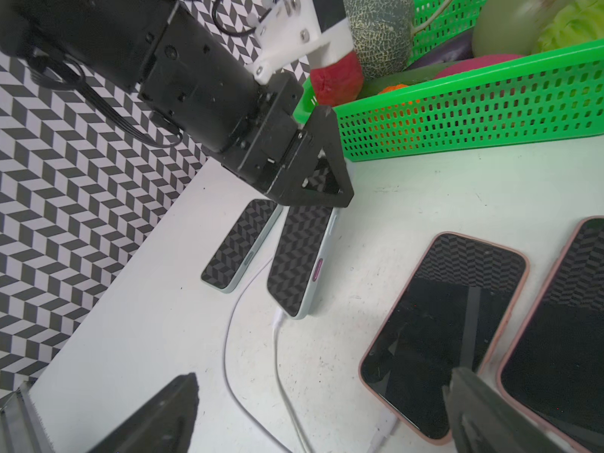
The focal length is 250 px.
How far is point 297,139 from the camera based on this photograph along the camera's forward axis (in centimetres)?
16.8

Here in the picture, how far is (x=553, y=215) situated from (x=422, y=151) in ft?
0.447

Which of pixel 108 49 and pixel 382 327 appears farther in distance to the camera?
pixel 382 327

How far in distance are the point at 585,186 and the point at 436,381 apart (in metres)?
0.196

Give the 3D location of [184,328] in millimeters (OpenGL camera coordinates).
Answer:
(-159, -129, -333)

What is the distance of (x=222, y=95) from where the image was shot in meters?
0.158

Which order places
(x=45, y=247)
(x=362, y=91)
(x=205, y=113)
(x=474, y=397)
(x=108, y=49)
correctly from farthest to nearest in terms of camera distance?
(x=45, y=247)
(x=362, y=91)
(x=205, y=113)
(x=108, y=49)
(x=474, y=397)

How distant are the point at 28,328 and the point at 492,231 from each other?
2.343ft

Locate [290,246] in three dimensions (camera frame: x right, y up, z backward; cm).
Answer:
(-1.1, -1.8, -23.7)

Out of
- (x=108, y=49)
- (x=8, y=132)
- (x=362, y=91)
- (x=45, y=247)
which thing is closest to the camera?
(x=108, y=49)

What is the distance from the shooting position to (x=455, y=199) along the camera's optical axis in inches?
10.19

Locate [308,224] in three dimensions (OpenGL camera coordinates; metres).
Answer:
(0.006, 0.001, -0.229)

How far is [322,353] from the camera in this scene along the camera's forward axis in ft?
0.725

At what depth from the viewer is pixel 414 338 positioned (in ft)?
0.634

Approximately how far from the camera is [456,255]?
217 millimetres

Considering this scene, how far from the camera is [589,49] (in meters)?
0.173

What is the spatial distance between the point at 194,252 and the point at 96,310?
9.32 inches

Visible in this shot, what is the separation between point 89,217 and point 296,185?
534mm

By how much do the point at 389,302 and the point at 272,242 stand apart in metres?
0.174

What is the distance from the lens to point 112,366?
352mm

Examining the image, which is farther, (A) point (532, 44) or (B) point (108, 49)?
(A) point (532, 44)

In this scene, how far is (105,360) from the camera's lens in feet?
1.203

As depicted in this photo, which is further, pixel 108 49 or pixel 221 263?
pixel 221 263
